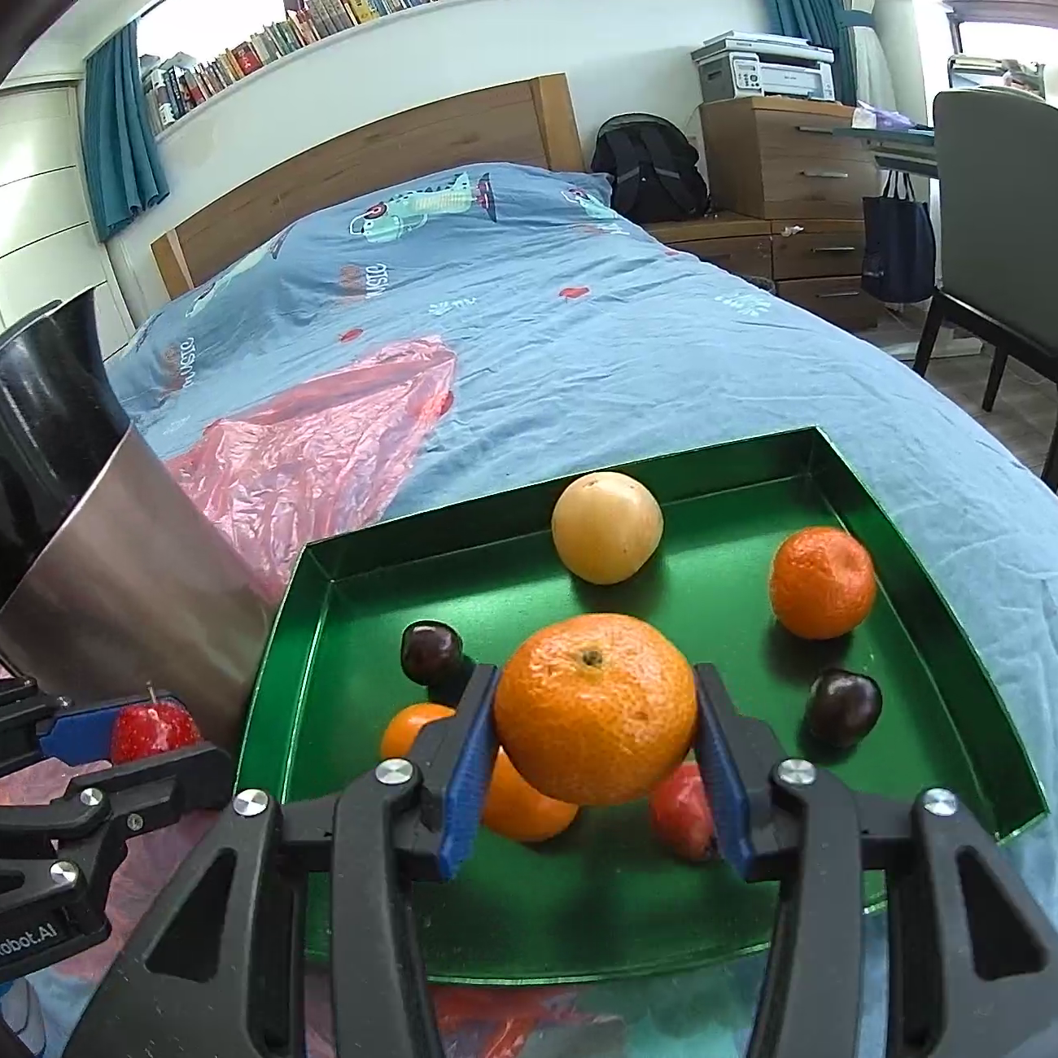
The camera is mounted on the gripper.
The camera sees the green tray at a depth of 5.5 in.
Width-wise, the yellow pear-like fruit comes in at 1.9 in.
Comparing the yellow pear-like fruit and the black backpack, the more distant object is the black backpack.
